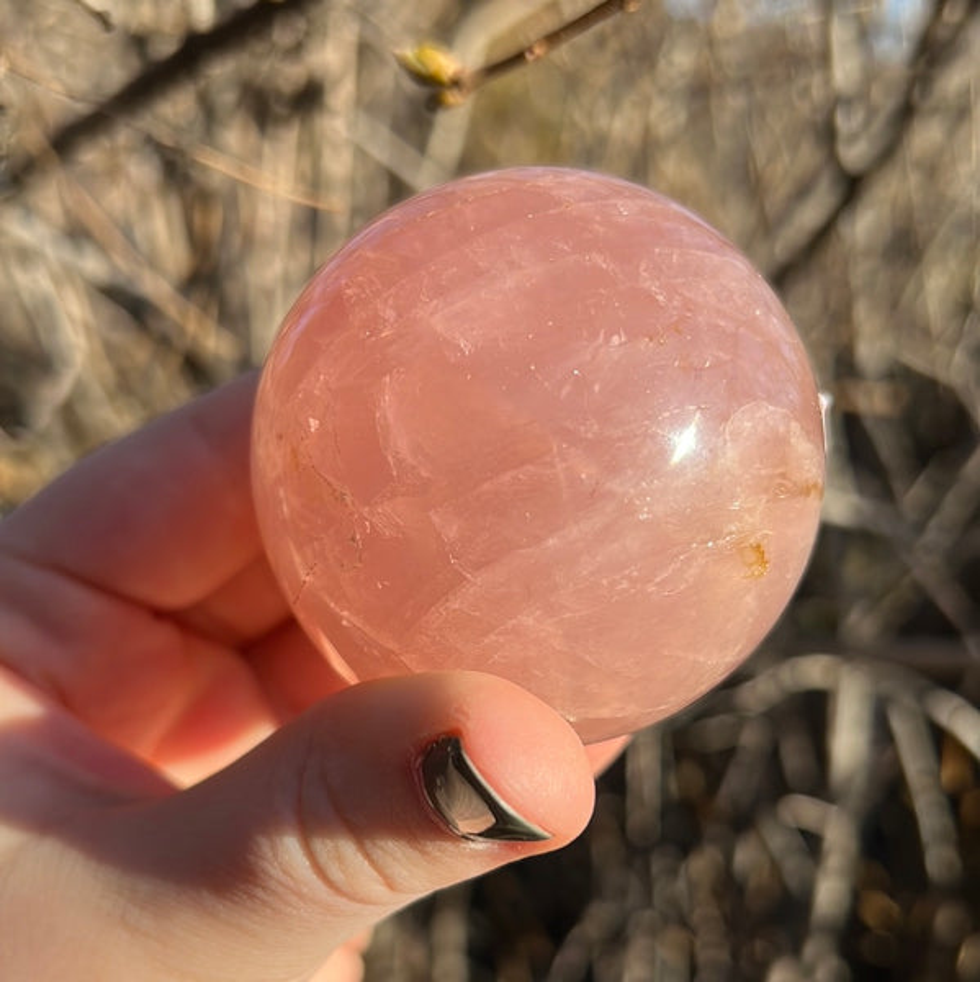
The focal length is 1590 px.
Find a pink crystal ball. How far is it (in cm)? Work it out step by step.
Position in the image: (539, 449)
Opposite edges: (264, 375), (813, 522)
Size in pixels = sqrt((813 - 264)^2 + (522 - 375)^2) = 568 px
Real size: about 6.2 cm
Depth = focal length * real size / size in pixels = 1590 * 6.2 / 568 = 17.4 cm
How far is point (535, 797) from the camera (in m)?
0.159
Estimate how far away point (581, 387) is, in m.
0.169
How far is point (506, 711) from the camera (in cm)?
15.8
